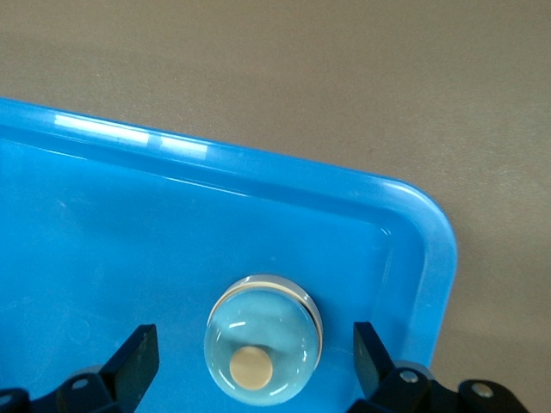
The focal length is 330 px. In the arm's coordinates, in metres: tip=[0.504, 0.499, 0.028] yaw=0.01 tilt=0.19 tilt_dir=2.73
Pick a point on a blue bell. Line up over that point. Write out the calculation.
Blue bell: pixel (263, 349)
Going straight down, the gripper lands at: (255, 329)
Gap right in the picture ≈ 0.006 m
Gap up in the picture ≈ -0.005 m
Picture right, in the arm's axes = (cos(yaw), sin(yaw)) = (cos(0.01), sin(0.01)) = (1.000, 0.010)
Picture up, in the arm's axes = (-sin(yaw), cos(yaw)) = (-0.010, 1.000)
Move = gap right × picture right + gap up × picture up = 0.006 × (1.000, 0.010) + (-0.005) × (-0.010, 1.000) = (0.006, -0.005) m
Target = tip + move = (0.504, 0.499) + (0.006, -0.005) = (0.510, 0.494) m
Length of the move = √(0.006² + (-0.005)²) = 0.008 m
Lined up before the move (within 0.02 m)? 0.008 < 0.02, so yes
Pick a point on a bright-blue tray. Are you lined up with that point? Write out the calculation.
Bright-blue tray: pixel (257, 214)
Going straight down, the gripper lands at: (255, 329)
Gap right in the picture ≈ -0.003 m
Gap up in the picture ≈ 0.055 m
Picture right, in the arm's axes = (cos(yaw), sin(yaw)) = (cos(0.01), sin(0.01)) = (1.000, 0.010)
Picture up, in the arm's axes = (-sin(yaw), cos(yaw)) = (-0.010, 1.000)
Move = gap right × picture right + gap up × picture up = -0.003 × (1.000, 0.010) + 0.055 × (-0.010, 1.000) = (-0.004, 0.055) m
Target = tip + move = (0.504, 0.499) + (-0.004, 0.055) = (0.500, 0.554) m
Length of the move = √((-0.004)² + 0.055²) = 0.055 m
Lined up (within 0.02 m)? 0.055 ≥ 0.02, so no
